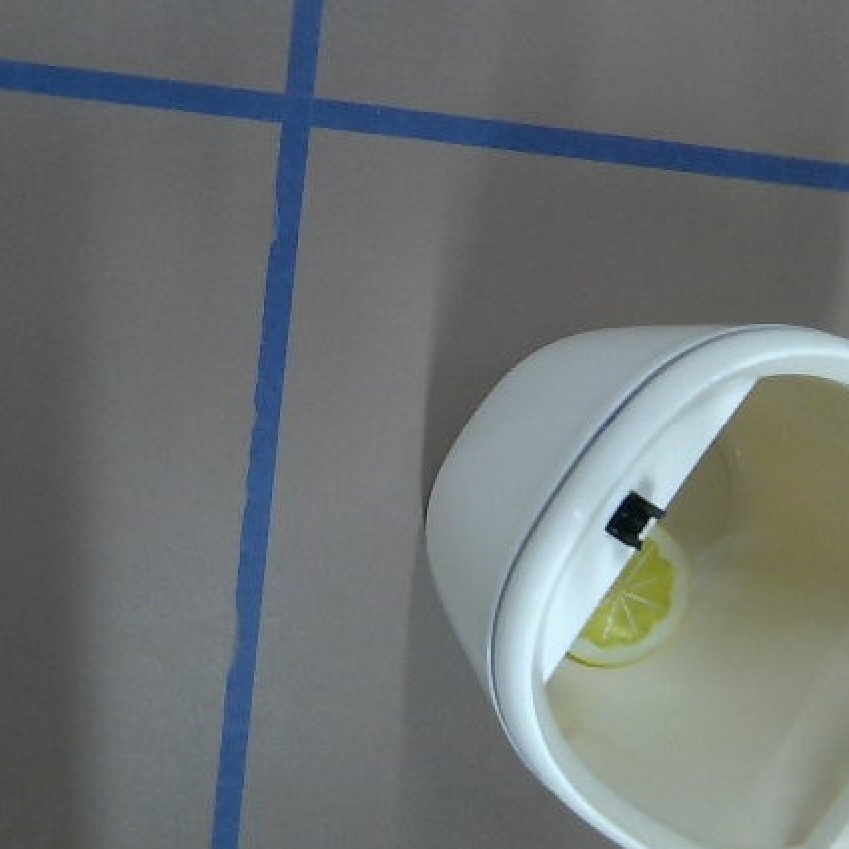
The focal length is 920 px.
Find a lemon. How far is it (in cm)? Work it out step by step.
Location: (636, 618)
Edge pixels: (602, 666), (680, 553)
Size in the image = sqrt((680 - 602)^2 + (666 - 553)^2) = 137 px
Real size: about 5.1 cm
Depth = focal length * real size / size in the image = 920 * 5.1 / 137 = 34.2 cm
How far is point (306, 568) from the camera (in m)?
0.343
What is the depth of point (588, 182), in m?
0.337
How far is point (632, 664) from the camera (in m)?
0.338
